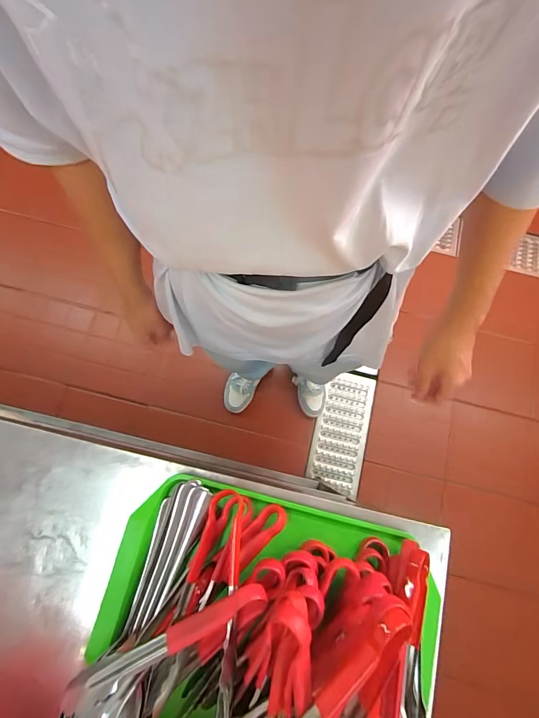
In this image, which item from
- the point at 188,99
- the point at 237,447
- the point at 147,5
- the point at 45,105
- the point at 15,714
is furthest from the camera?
the point at 237,447

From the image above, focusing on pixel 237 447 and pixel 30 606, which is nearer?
pixel 30 606

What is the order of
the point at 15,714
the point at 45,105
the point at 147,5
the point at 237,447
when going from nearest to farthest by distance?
the point at 147,5, the point at 45,105, the point at 15,714, the point at 237,447

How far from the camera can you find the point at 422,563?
0.457m

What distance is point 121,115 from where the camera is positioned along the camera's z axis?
0.204 metres

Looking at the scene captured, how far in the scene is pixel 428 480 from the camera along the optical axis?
4.254 ft

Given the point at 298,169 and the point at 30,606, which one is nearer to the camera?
the point at 298,169

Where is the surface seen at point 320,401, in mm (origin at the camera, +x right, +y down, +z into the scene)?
(178, 148, 1274)

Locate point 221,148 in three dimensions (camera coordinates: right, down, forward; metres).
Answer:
(-0.029, -0.128, 0.221)

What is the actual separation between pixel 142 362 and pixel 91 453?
0.864 metres

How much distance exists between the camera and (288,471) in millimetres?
1278

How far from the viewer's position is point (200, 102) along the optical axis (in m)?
0.197

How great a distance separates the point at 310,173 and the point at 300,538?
461 mm

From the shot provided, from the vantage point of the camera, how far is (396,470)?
132.3 cm

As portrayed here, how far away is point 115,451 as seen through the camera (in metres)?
0.536

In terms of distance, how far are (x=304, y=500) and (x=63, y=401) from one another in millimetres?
998

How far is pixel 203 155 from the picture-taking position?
22.3cm

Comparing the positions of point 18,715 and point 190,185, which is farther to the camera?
point 18,715

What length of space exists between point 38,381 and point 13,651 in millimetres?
927

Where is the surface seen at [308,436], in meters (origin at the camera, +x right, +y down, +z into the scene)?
(0.140, 0.279, 1.301)

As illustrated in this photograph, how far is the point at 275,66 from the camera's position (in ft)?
0.582

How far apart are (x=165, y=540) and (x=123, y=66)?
49.4cm

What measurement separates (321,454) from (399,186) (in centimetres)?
111.8
